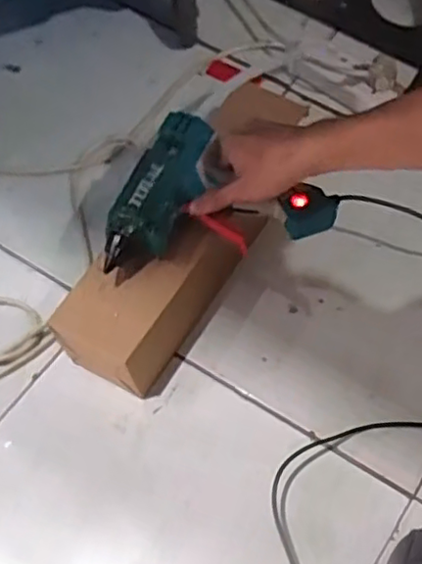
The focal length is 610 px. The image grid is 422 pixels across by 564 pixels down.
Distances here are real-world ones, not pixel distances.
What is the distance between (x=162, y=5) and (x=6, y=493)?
2.121 feet

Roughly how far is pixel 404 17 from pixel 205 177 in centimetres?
55.4

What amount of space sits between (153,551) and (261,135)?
40.4 cm

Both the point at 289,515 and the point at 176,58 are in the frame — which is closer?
the point at 289,515

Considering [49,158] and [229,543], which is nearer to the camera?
[229,543]

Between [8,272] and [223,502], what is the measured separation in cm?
35.5

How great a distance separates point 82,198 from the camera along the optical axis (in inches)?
30.90

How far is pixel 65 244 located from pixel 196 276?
193mm

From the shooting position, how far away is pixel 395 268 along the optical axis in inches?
28.43

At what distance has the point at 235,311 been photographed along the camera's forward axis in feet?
2.257

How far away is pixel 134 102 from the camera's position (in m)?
0.851

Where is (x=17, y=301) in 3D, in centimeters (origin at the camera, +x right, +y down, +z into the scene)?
(-20.9, 2.8, 70.8)

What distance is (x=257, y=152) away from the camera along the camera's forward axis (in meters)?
0.575

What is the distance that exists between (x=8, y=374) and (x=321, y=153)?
378mm

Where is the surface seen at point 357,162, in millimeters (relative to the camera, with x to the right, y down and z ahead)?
(119, -91, 513)

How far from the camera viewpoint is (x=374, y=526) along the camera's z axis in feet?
1.802

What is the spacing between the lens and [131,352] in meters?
0.587

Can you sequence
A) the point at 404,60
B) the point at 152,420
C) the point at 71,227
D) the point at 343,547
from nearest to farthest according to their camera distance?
1. the point at 343,547
2. the point at 152,420
3. the point at 71,227
4. the point at 404,60

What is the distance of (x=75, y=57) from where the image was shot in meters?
0.889

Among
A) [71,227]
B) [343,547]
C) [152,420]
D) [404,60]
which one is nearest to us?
[343,547]

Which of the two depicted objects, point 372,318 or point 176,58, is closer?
point 372,318

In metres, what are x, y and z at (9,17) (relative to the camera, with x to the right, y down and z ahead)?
(-0.253, -0.323, 0.930)

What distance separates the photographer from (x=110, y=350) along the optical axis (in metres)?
0.586
